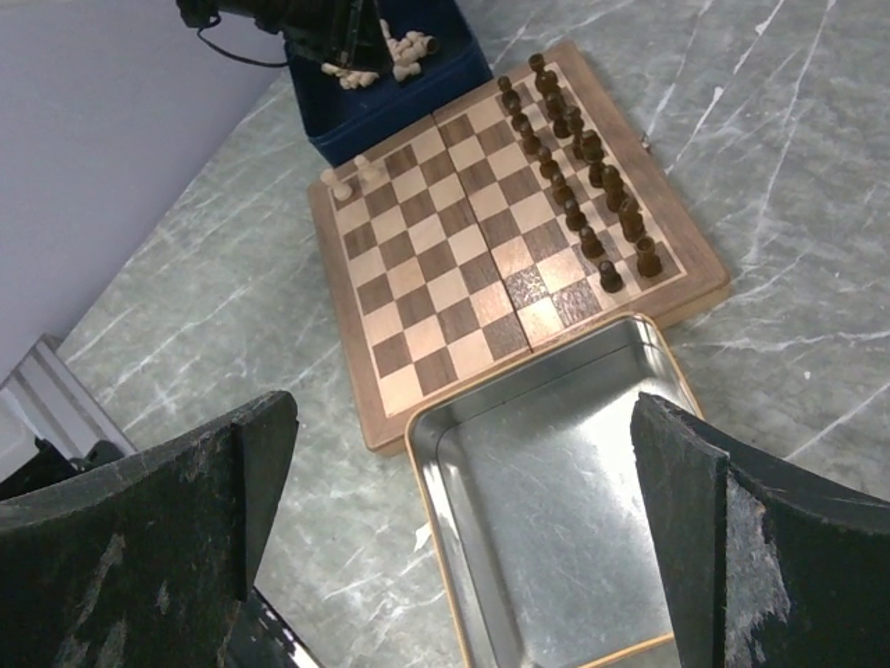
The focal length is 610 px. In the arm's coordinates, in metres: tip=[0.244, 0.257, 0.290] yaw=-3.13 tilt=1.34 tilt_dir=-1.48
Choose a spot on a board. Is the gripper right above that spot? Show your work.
Board: at (463, 281)
Where the gripper would land: (625, 542)
Gap right in the picture: about -0.104 m
Gap up in the picture: about 0.198 m
Picture right, in the arm's axes = (cos(yaw), sin(yaw)) = (cos(-3.13), sin(-3.13)) = (-1.000, -0.012)
Picture up, in the arm's axes = (-sin(yaw), cos(yaw)) = (0.012, -1.000)
Move = gap right * picture right + gap up * picture up = -0.104 * (-1.000, -0.012) + 0.198 * (0.012, -1.000) = (0.106, -0.197) m
Goal = tip + move = (0.244, 0.257) + (0.106, -0.197) = (0.350, 0.060) m
Distance to move = sqrt(0.106^2 + (-0.197)^2) = 0.224 m
Lined up (within 0.02 m)? 0.224 >= 0.02, so no
